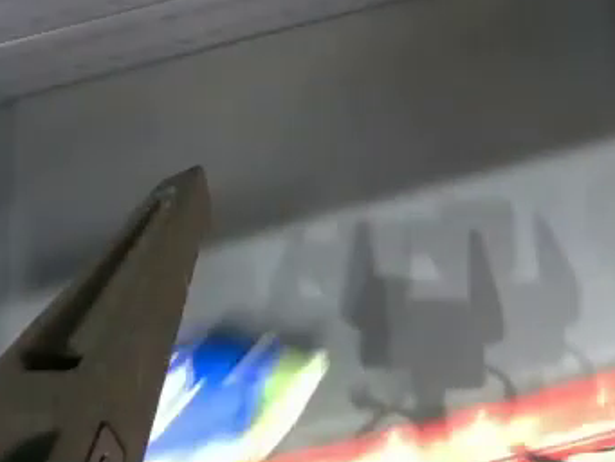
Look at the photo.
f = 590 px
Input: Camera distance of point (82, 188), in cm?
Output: 46.0
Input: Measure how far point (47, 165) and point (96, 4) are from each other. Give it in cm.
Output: 12.4
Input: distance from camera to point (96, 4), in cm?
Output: 44.4
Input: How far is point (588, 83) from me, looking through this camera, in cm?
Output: 38.9
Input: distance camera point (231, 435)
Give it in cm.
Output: 26.8
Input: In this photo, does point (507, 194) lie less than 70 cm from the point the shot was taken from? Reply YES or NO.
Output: YES.
